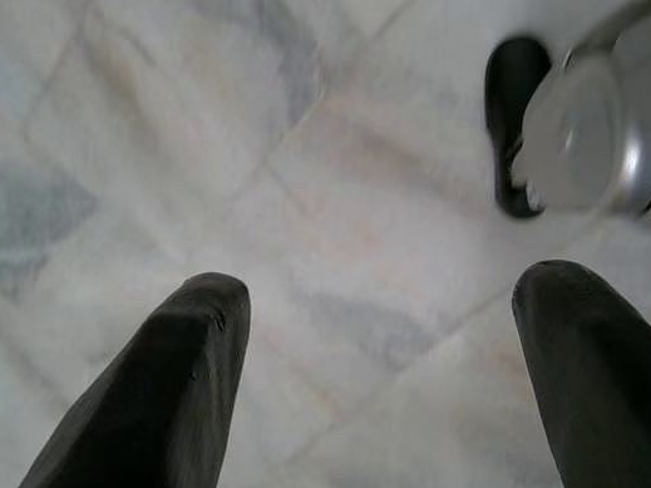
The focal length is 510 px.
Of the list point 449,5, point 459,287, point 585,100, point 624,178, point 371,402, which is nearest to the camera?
point 624,178

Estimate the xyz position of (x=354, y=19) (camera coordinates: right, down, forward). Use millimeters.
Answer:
(32, -244, 563)

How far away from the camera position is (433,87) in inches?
22.35

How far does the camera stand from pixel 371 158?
60.8 centimetres

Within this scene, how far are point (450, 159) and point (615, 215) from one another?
37.9 centimetres

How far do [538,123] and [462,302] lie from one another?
14.69 inches

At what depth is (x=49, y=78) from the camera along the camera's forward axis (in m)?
0.668

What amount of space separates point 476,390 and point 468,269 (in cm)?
17.5

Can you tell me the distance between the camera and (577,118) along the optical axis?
0.243 metres

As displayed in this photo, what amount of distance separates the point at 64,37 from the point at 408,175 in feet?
1.479

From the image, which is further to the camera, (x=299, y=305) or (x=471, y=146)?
(x=299, y=305)

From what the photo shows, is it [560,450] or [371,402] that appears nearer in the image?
[560,450]

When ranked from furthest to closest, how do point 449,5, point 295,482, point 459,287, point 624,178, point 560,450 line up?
point 295,482
point 459,287
point 449,5
point 624,178
point 560,450

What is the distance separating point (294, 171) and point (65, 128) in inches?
12.17

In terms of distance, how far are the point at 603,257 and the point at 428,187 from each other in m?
0.222

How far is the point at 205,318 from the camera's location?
0.078 m

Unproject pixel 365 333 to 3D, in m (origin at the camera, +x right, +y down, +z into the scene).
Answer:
(0.055, 0.120, 0.682)

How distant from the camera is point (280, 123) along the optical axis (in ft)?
2.028

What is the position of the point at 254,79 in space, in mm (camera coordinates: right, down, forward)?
(-82, -191, 609)

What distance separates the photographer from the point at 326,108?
0.601 meters

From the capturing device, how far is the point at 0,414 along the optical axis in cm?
89.2

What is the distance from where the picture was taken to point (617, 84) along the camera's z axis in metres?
0.208

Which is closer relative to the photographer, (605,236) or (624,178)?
(624,178)
